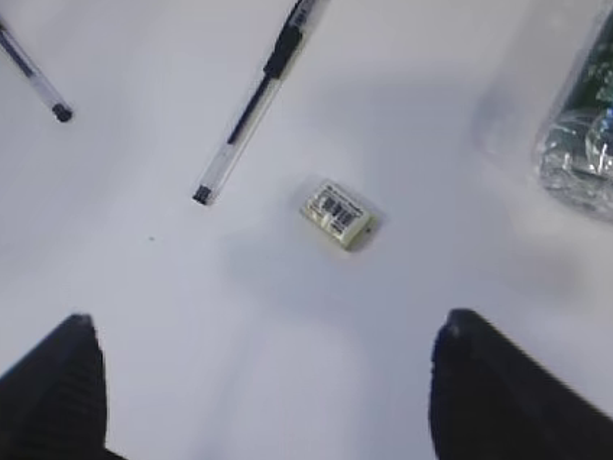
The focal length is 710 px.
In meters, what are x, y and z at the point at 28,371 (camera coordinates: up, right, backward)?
(-0.019, -0.037, -0.095)

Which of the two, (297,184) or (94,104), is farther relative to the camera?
(94,104)

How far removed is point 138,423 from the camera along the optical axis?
36.6 centimetres

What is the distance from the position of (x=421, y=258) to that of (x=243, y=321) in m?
0.096

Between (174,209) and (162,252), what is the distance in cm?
2.5

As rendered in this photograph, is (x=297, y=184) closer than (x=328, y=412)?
No

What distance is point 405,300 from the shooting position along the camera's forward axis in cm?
35.4

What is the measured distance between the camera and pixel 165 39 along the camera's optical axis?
0.423 meters

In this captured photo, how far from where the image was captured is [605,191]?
0.308 metres

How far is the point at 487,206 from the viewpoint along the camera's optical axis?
0.357m

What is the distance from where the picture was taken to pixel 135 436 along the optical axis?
0.365m

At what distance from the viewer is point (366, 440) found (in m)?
0.341

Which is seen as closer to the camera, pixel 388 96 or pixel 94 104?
pixel 388 96

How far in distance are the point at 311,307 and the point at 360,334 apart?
0.028 metres

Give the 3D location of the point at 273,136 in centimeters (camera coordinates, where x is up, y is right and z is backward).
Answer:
(5.2, -1.8, -39.1)

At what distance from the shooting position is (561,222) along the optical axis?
348 millimetres

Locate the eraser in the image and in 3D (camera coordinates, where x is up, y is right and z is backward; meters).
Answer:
[339,213], at (0.008, 0.016, -0.360)

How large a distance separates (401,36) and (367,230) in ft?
0.367
